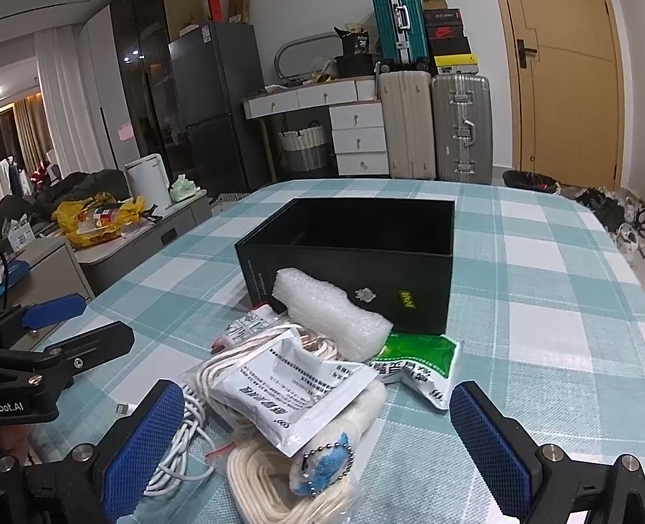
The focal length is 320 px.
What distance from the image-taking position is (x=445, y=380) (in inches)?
7.91

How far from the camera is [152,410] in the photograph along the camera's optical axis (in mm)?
77

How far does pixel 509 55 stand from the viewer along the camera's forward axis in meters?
1.631

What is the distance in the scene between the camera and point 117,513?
0.047 m

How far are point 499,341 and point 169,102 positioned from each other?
3.199 metres

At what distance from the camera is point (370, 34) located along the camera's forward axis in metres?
1.810

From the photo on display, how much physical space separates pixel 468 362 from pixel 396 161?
1910 millimetres

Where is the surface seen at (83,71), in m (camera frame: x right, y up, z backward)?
(-2.670, 2.272, -2.432)

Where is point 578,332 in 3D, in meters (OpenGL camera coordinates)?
(0.230, -0.056, -0.217)

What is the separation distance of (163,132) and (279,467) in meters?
3.347

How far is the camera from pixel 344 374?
0.156 metres

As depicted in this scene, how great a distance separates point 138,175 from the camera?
1.085 meters

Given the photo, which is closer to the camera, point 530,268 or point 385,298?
point 385,298

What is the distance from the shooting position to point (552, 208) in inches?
18.37

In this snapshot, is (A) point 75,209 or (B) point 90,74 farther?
(B) point 90,74

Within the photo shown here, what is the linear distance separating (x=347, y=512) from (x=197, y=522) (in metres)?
0.091

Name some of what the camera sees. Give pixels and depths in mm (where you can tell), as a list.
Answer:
- green packet (415, 364): 205 mm
- cream rope coil (285, 499)
- open black box (355, 257): 231 mm
- white printed packet (296, 393): 143 mm
- blue keychain (321, 467): 115 mm

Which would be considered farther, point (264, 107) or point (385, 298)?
point (264, 107)
